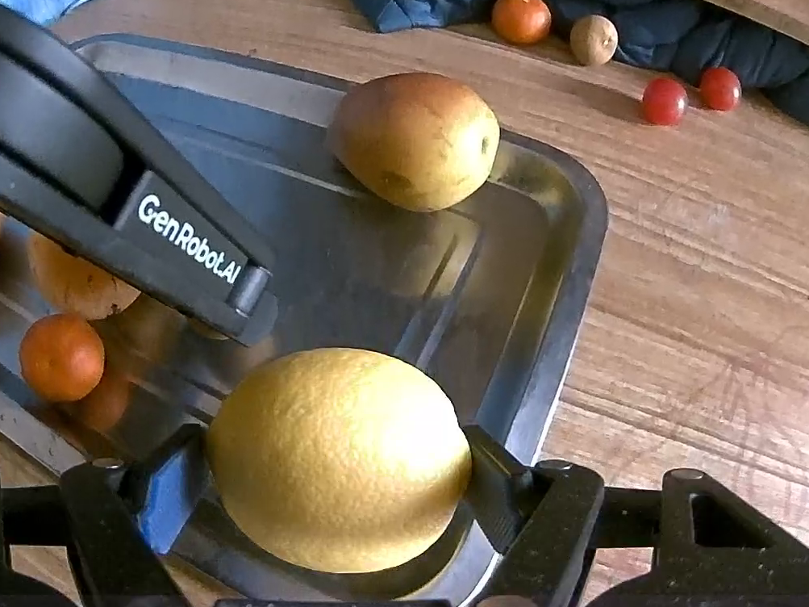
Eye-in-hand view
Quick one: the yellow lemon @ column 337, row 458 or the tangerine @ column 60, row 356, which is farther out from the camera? tangerine
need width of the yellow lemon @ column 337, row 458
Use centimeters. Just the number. 5
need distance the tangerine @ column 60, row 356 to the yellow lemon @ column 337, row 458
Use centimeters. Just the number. 12
